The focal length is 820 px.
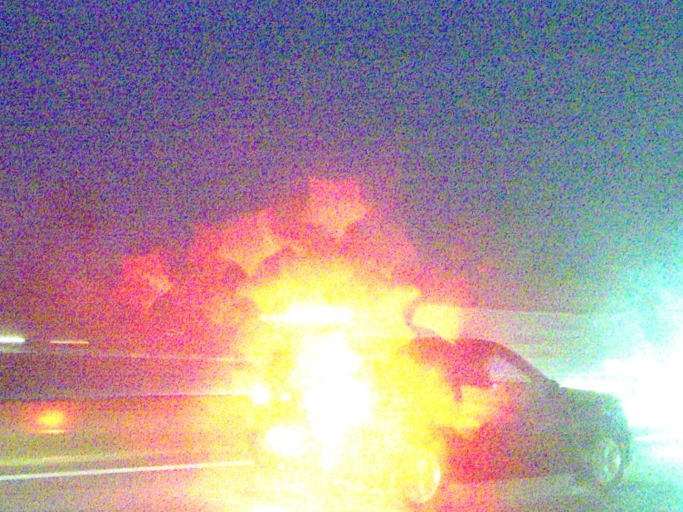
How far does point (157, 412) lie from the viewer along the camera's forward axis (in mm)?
6322

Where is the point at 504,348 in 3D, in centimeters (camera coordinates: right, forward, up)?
(652, 3437, -363)

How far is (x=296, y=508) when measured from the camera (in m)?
7.15

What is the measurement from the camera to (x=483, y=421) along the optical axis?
858 centimetres

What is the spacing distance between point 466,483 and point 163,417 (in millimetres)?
3504

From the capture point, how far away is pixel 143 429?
6239 mm

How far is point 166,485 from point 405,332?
83.0ft

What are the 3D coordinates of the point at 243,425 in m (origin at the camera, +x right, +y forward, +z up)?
(-0.81, 6.66, -1.35)

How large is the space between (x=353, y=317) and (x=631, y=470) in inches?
766

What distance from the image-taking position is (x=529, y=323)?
35.4 metres

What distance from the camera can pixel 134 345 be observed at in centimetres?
658

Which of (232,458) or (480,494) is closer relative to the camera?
(232,458)

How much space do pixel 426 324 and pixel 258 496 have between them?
25355 mm

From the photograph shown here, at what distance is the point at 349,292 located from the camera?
3069 cm

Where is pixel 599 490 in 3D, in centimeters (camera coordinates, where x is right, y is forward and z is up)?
(271, 897, -240)

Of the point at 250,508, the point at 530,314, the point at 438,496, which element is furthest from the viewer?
the point at 530,314

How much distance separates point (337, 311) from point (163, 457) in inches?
936

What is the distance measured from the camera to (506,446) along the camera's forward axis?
29.3ft

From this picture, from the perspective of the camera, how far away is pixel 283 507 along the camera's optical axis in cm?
710

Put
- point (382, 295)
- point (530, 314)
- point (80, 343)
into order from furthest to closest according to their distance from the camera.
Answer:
point (530, 314), point (382, 295), point (80, 343)

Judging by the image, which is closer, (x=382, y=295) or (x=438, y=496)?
(x=438, y=496)

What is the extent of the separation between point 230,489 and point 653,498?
4322 millimetres

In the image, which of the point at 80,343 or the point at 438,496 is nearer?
the point at 80,343
